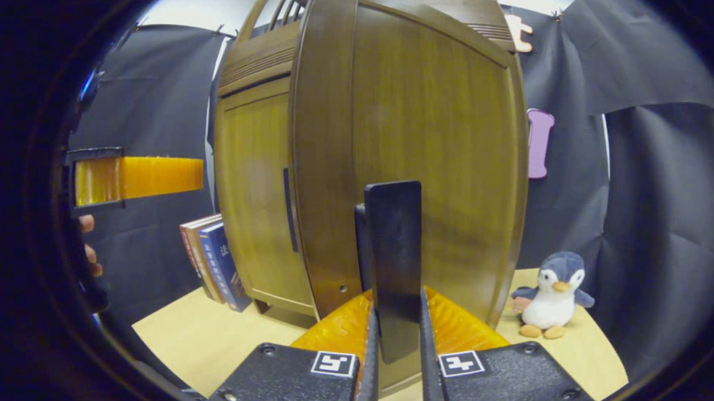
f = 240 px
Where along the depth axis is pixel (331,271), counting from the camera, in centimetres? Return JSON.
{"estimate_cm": 15.4}

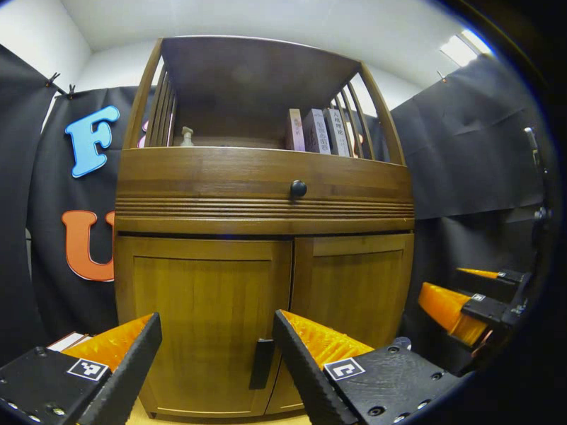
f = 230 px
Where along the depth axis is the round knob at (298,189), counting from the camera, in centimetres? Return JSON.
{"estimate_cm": 33.3}

